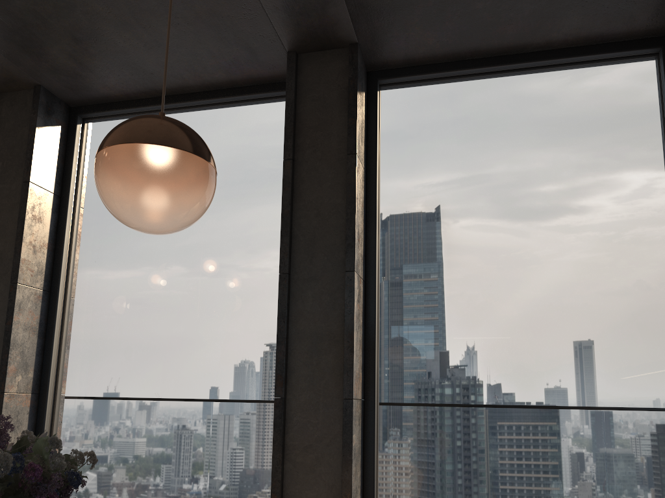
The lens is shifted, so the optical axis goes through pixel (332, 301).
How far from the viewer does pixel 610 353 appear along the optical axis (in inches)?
105

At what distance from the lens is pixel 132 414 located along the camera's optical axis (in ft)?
10.5

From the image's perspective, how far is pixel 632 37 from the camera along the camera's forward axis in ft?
9.37

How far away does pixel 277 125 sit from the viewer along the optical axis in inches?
130

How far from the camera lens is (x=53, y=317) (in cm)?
339

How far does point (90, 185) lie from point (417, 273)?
2.10 metres

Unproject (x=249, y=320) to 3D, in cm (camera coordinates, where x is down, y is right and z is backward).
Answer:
(10, -46, -313)

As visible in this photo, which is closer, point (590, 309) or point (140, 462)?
point (590, 309)

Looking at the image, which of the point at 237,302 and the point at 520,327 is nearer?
the point at 520,327

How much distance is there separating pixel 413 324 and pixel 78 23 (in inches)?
88.0

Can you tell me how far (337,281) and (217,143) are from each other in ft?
4.10

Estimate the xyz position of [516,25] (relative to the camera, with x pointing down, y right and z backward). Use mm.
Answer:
(-1340, 893, -2782)

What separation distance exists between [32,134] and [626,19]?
3227 millimetres

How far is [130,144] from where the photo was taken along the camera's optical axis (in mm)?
1060

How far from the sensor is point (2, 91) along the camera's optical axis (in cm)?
347

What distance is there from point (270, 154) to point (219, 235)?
549 mm

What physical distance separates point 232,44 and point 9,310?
74.2 inches

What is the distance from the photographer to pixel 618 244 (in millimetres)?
2744

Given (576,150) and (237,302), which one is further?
(237,302)

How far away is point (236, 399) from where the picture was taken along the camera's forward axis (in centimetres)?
307

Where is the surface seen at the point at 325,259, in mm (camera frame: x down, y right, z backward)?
(-208, -37, -2803)
